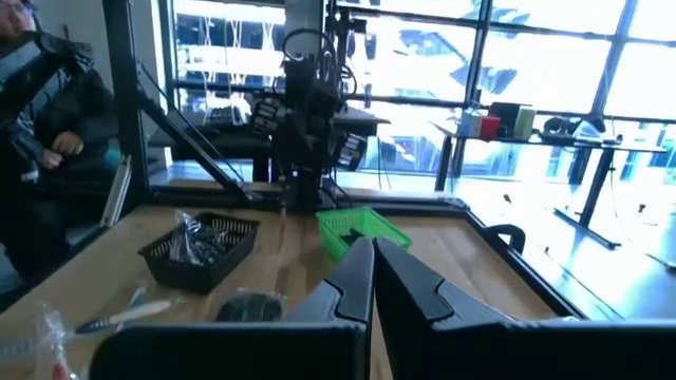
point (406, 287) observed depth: 0.2 feet
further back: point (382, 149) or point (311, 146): point (382, 149)
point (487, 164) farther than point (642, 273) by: 4.5 feet
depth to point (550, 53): 11.4 feet
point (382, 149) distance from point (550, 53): 6.5 feet
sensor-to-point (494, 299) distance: 1.7 feet
